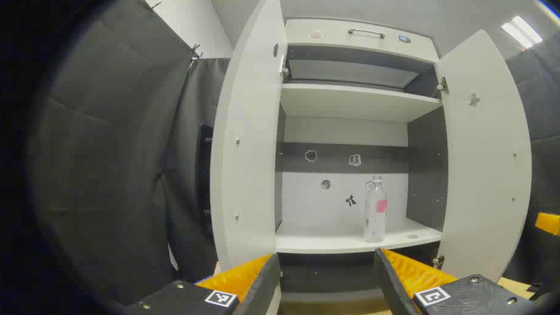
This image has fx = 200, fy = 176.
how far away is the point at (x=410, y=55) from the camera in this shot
~421 mm.
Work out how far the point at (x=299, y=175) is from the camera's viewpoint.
~714 mm.
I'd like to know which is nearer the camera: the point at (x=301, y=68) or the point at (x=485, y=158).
The point at (x=485, y=158).
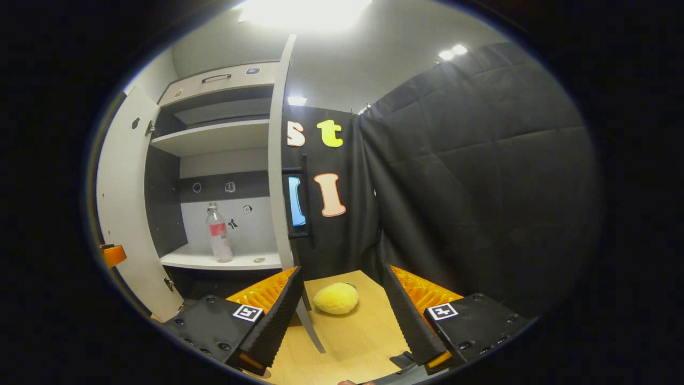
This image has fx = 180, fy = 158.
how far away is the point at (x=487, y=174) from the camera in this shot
~523 mm.
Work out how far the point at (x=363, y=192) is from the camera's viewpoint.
~1245 mm.
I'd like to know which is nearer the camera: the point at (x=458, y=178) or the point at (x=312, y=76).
The point at (x=458, y=178).
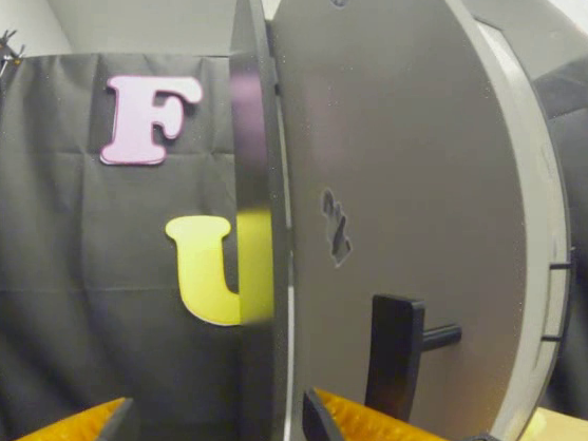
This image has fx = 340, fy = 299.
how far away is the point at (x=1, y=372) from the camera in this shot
~504 mm.
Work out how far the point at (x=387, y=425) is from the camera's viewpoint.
~101 mm.
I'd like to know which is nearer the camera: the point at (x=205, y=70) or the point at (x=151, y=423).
The point at (x=151, y=423).
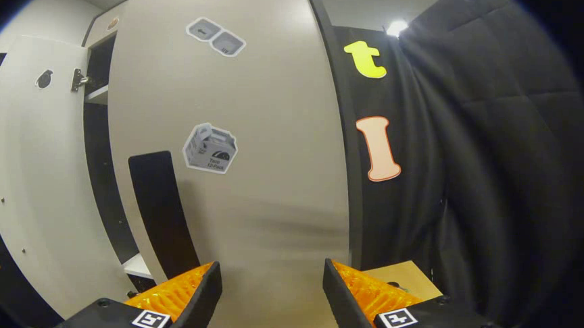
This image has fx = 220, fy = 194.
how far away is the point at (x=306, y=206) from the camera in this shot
~257 mm.
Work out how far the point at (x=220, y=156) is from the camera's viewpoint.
~231 mm.
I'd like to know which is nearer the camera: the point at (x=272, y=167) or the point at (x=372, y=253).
The point at (x=272, y=167).
